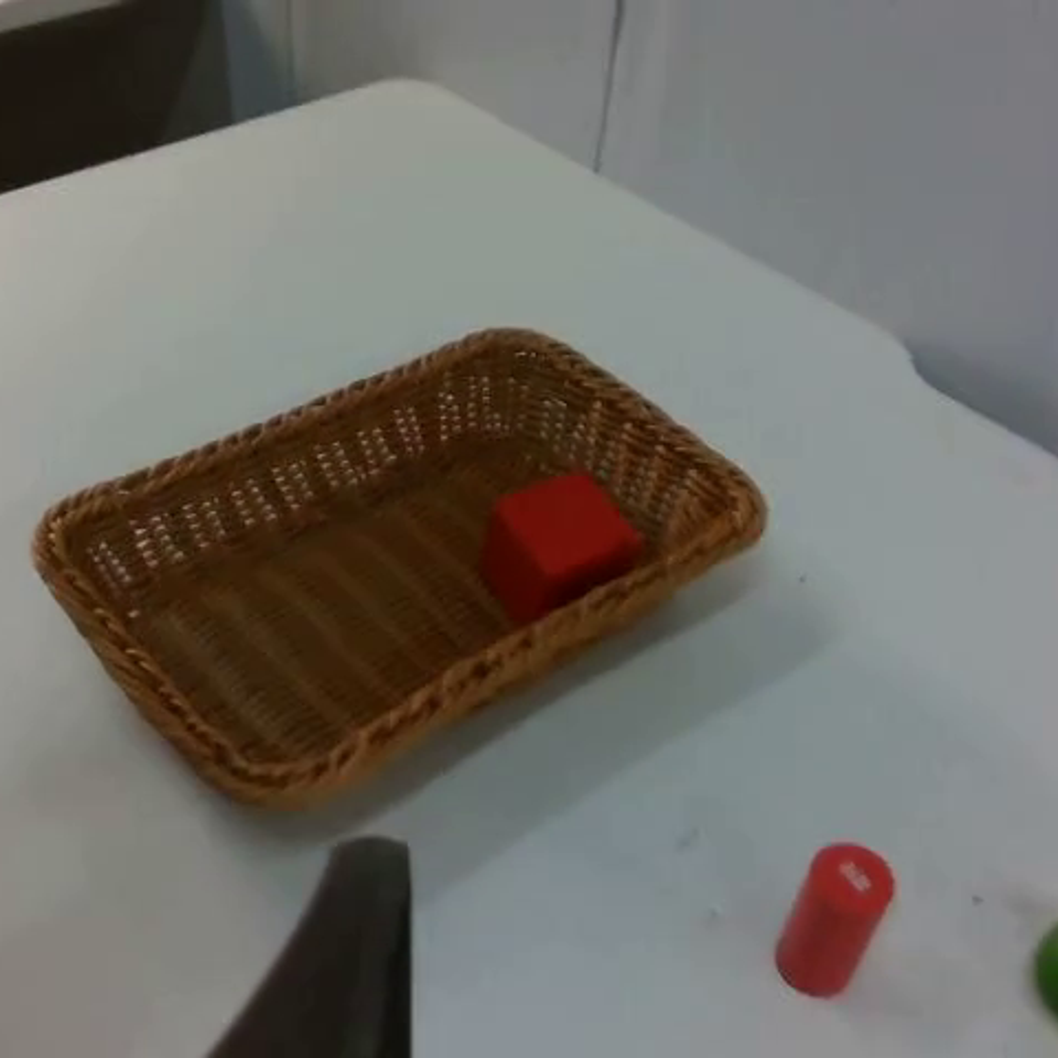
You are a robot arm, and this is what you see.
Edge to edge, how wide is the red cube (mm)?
about 69 millimeters

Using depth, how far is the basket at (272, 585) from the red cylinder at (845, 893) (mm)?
about 288 millimeters

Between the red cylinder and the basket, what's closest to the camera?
the red cylinder

